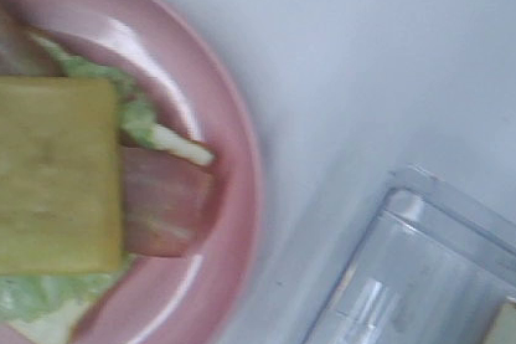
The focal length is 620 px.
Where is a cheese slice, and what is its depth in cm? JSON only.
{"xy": [32, 140], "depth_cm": 24.8}
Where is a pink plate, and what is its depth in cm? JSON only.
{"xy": [168, 308], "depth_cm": 28.9}
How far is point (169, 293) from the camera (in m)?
0.29
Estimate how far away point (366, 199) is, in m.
0.32
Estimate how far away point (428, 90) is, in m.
0.33
